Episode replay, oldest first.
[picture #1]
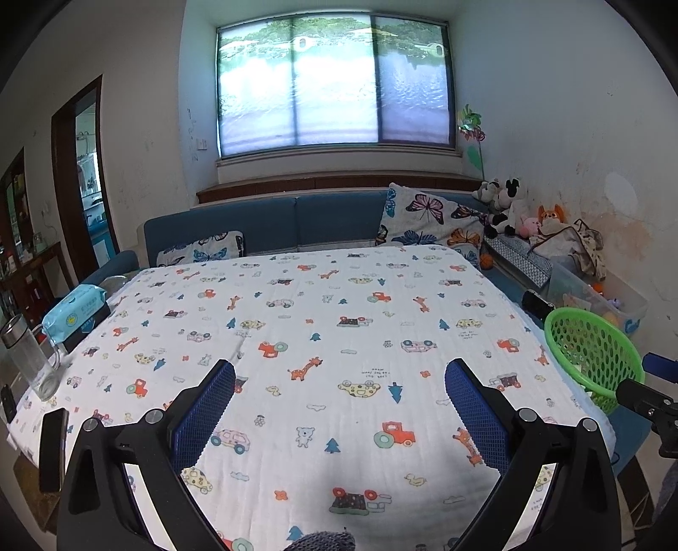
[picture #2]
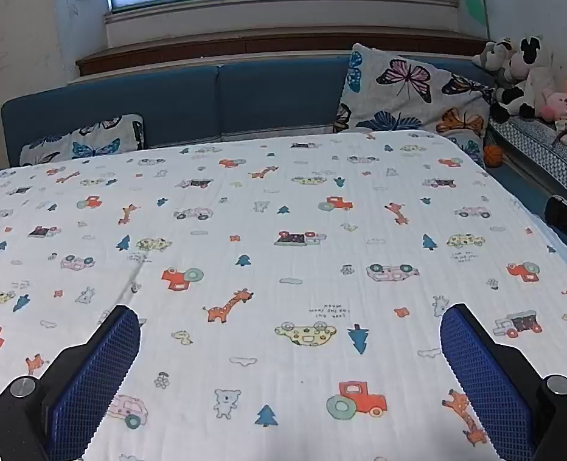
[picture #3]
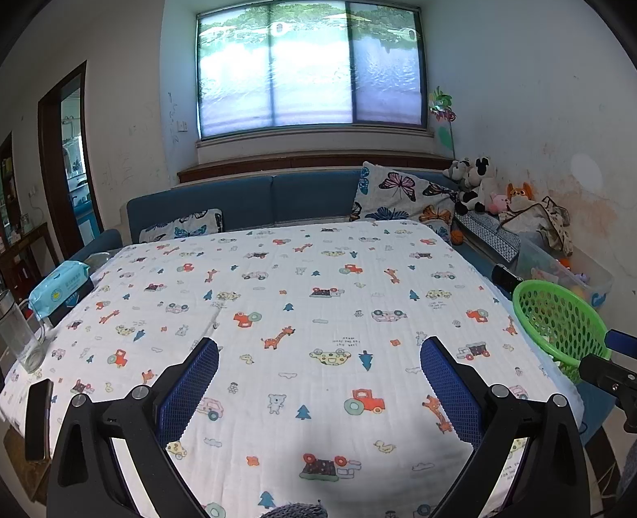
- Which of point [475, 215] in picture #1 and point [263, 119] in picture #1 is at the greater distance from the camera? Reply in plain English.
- It's point [263, 119] in picture #1.
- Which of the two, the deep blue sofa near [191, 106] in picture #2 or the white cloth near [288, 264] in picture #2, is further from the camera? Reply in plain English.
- The deep blue sofa is the more distant one.
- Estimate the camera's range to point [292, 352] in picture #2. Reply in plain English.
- Close to 1.0ft.
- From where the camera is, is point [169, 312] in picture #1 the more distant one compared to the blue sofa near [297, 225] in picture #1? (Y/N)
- N
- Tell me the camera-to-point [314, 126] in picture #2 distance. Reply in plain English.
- It's about 4.5ft away.
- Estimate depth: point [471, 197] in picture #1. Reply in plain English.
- 4.5ft, roughly.
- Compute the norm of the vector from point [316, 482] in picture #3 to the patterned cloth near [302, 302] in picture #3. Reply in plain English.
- It comes to 0.9ft.
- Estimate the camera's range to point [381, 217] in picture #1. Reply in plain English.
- The camera is 4.5ft from point [381, 217] in picture #1.
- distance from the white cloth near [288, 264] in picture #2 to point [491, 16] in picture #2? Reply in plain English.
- Around 5.8ft.
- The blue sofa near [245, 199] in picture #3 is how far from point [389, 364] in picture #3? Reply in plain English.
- It comes to 4.2ft.
